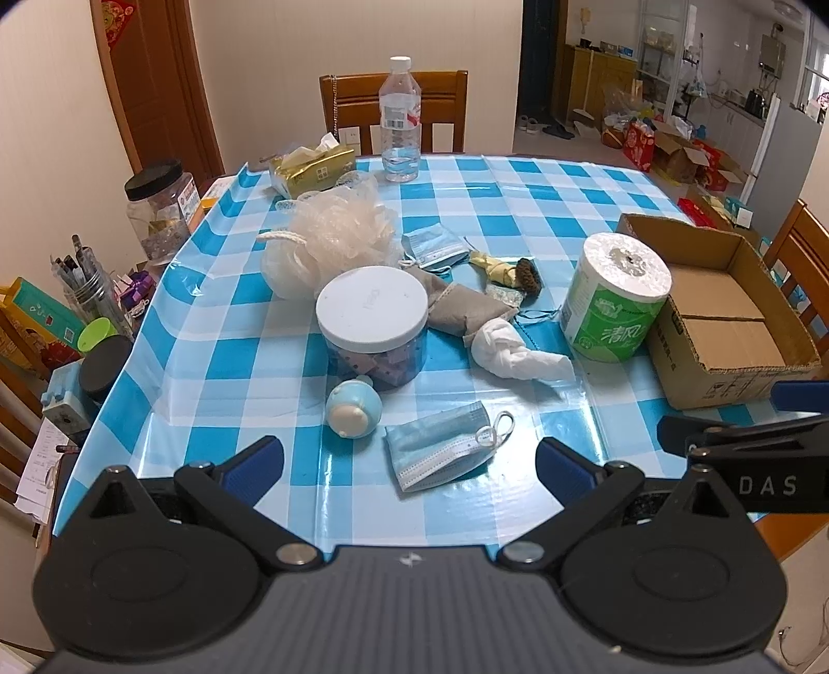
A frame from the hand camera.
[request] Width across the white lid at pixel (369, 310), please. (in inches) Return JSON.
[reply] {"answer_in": 4}
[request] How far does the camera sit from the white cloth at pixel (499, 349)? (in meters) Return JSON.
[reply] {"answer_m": 0.35}
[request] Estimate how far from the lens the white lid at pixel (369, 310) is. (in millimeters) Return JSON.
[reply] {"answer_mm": 330}
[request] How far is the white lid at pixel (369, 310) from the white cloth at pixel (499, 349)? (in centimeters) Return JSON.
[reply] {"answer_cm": 12}
